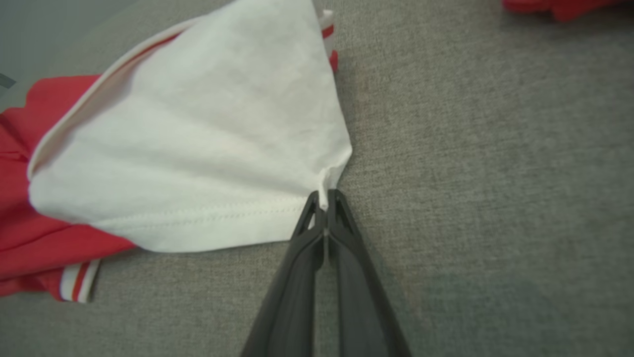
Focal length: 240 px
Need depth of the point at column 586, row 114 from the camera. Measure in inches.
Looks like 3.1 inches.
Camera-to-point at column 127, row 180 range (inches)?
Close to 4.8 inches.
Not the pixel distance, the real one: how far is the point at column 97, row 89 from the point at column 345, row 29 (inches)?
Estimated: 5.7 inches.
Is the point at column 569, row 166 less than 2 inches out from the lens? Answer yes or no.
No
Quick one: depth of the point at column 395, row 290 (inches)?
Approximately 3.2 inches.
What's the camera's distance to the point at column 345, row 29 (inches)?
I'd estimate 4.9 inches.
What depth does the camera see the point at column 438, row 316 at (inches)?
Estimated at 3.0 inches.
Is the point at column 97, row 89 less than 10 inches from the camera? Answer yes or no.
Yes
